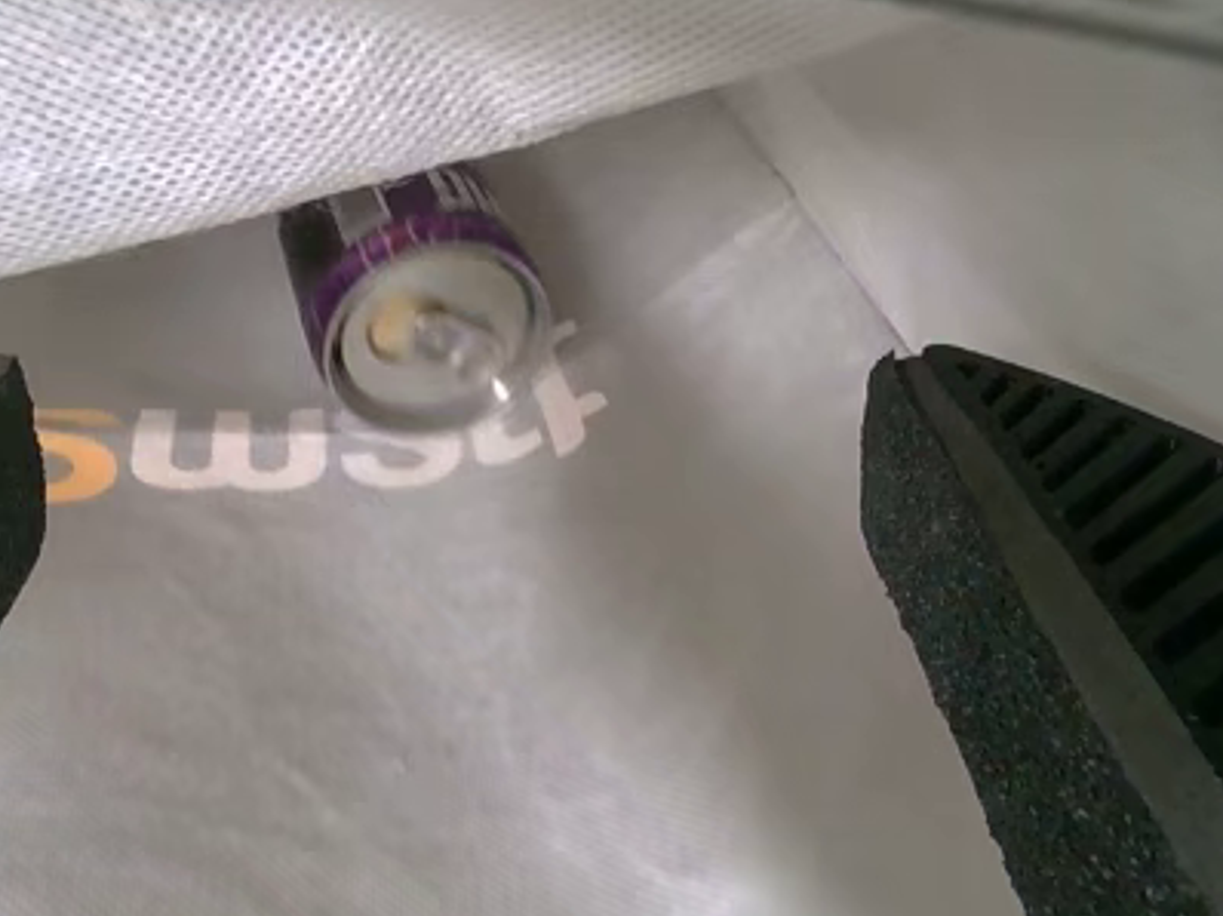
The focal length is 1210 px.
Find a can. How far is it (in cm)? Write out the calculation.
Location: (425, 311)
Edge pixels: (309, 335), (536, 272)
Size in pixels = √((536 - 309)² + (335 - 272)²) = 236 px
Real size ≈ 5.6 cm
Distance from the camera = focal length · real size / size in pixels = 1210 · 5.6 / 236 = 28.7 cm
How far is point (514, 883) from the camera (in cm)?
19.5
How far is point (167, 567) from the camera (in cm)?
25.7
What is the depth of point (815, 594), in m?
0.208
